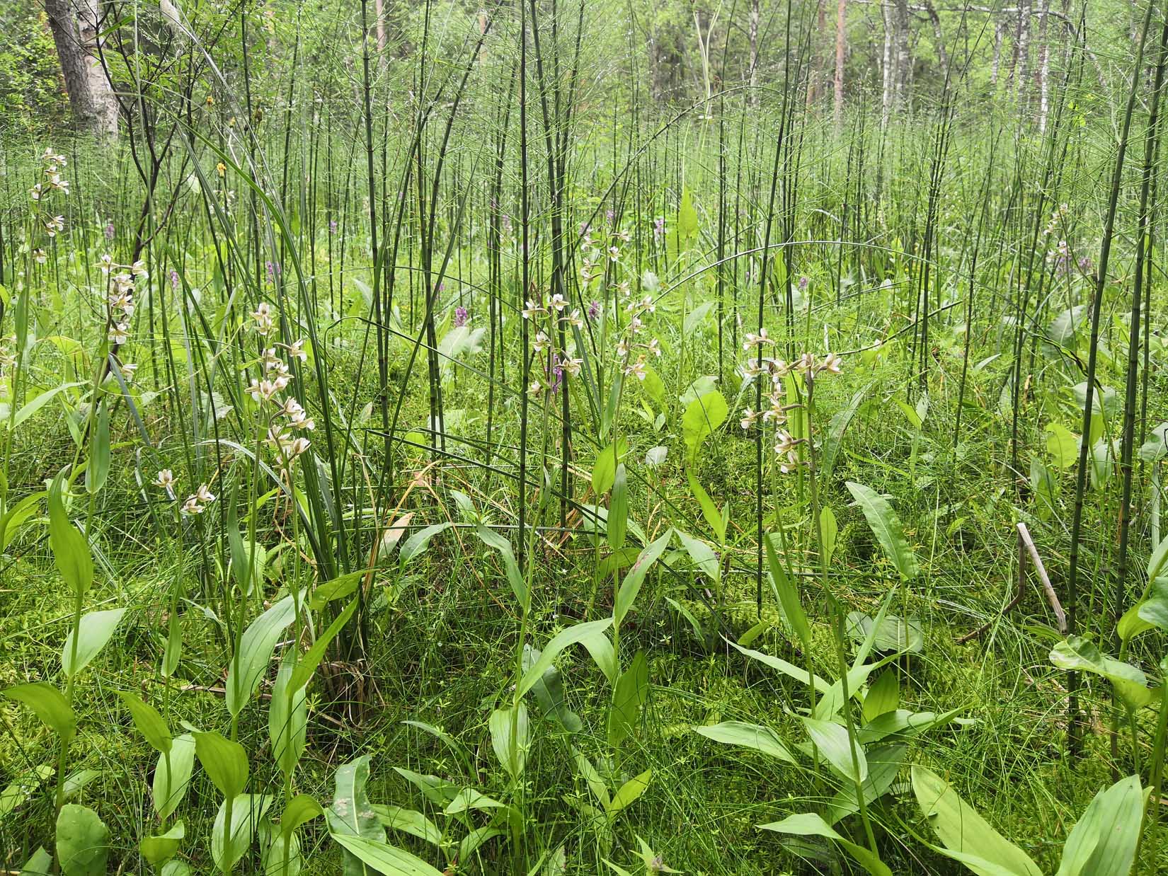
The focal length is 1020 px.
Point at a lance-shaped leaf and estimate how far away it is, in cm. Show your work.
Location: (256, 653)
Edges: (226, 709), (287, 596)
Size in the image = √((287 − 226)² + (709 − 596)²) = 128 px
True size ≈ 9.3 cm
Distance = focal length × true size / size in the image = 1020 × 9.3 / 128 = 74.1 cm
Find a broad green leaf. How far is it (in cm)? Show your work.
Location: (68, 542)
Edges: (53, 479), (83, 596)
Size in the image = √((83 − 53)² + (596 − 479)²) = 121 px
True size ≈ 8.7 cm
Distance = focal length × true size / size in the image = 1020 × 8.7 / 121 = 73.3 cm
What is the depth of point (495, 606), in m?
1.073
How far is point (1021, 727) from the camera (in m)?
0.871
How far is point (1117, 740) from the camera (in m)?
0.842
